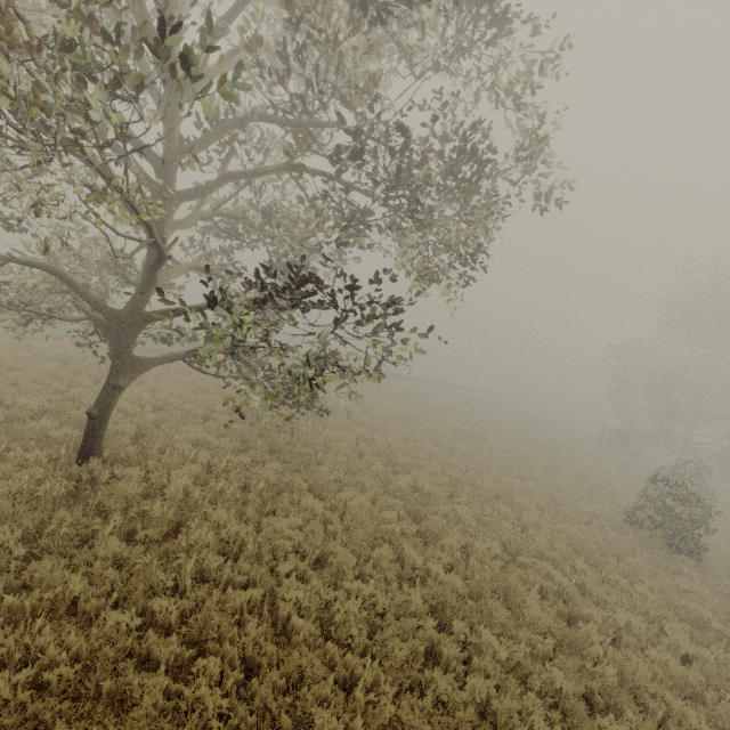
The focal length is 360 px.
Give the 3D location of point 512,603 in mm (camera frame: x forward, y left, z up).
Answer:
(8055, -3260, -5273)

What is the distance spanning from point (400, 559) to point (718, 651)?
7.61 metres

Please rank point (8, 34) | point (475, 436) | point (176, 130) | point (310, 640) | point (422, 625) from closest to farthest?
point (8, 34) → point (310, 640) → point (422, 625) → point (176, 130) → point (475, 436)

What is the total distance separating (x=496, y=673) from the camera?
236 inches

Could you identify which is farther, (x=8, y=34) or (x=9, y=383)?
(x=9, y=383)

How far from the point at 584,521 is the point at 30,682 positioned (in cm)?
1637

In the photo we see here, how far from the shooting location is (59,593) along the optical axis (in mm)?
5102

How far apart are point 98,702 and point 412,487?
944 centimetres

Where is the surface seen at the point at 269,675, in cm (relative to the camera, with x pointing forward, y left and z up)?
(492, 128, -419)

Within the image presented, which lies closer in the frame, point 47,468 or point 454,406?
point 47,468

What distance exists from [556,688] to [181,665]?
6207 mm

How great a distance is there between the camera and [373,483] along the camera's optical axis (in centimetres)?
1200

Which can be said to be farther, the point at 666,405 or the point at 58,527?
the point at 666,405

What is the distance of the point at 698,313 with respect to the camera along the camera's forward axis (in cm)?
3006

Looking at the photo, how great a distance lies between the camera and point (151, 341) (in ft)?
69.3

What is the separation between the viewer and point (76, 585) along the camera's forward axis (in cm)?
518

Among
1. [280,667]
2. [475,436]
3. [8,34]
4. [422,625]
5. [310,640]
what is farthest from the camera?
[475,436]

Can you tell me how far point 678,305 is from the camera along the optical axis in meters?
33.8

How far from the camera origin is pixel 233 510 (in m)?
7.59

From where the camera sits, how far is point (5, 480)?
685 centimetres

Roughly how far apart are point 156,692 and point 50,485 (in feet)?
14.5

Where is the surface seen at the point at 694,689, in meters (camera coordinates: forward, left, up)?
(7.34, -6.62, -6.53)
